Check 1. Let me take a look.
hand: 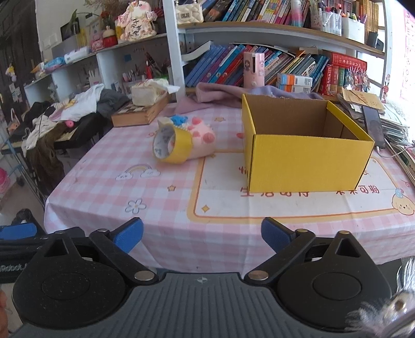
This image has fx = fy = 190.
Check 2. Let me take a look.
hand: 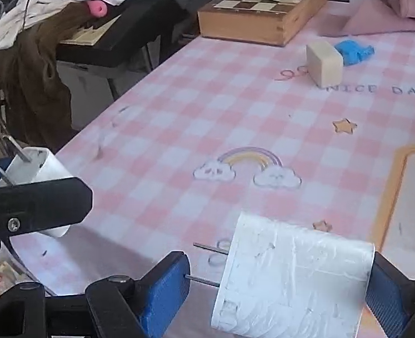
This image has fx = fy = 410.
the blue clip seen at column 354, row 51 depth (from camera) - 0.52 m
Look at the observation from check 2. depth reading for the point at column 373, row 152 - 0.40 m
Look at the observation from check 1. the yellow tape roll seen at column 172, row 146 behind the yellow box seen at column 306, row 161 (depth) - 0.12 m
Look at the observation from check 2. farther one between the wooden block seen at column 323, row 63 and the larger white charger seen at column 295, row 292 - the wooden block
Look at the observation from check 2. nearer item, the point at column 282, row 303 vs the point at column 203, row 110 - the point at column 282, row 303
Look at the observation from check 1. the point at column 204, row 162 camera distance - 0.43 m
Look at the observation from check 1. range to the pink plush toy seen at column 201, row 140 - 0.40 m
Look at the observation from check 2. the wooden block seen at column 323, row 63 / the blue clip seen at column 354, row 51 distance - 0.08 m
